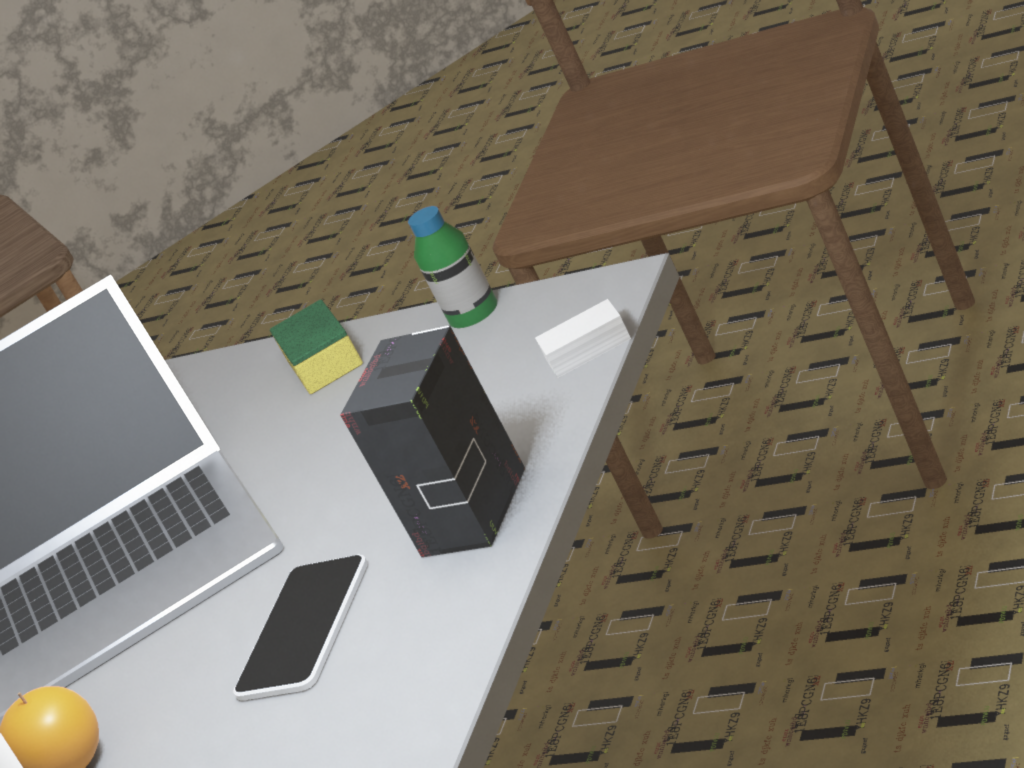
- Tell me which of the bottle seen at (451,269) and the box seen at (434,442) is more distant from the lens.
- The bottle
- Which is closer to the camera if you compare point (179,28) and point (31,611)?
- Point (31,611)
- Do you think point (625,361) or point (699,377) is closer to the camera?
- Point (625,361)
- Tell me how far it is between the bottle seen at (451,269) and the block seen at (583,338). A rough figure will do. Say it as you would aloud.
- Eighteen centimetres
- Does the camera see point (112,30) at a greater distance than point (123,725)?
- Yes
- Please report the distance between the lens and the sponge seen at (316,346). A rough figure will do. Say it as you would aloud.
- Two hundred five centimetres
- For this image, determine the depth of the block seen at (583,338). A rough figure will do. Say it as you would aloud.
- One hundred ninety centimetres
